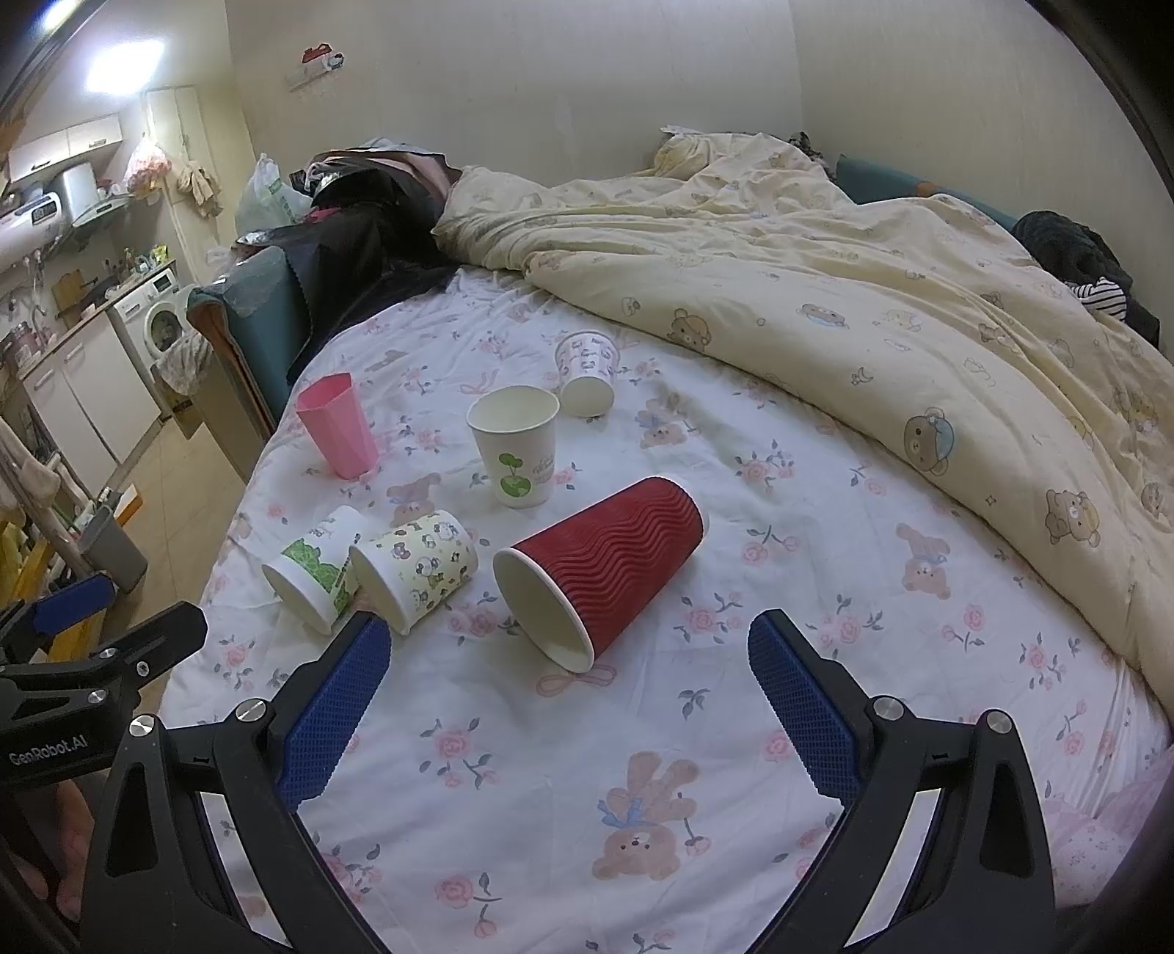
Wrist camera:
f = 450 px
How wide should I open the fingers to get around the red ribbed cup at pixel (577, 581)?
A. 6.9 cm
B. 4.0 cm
A.
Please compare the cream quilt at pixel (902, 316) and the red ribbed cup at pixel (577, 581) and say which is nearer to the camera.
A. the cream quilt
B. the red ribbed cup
B.
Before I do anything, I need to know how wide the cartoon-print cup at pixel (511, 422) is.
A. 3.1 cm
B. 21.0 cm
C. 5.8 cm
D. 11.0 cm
C.
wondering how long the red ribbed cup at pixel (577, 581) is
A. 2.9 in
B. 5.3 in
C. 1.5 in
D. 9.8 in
B.
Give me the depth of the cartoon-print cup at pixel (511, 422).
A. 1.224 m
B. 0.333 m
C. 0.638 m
B.
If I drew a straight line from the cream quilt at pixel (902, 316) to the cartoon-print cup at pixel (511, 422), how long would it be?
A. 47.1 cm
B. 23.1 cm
A.
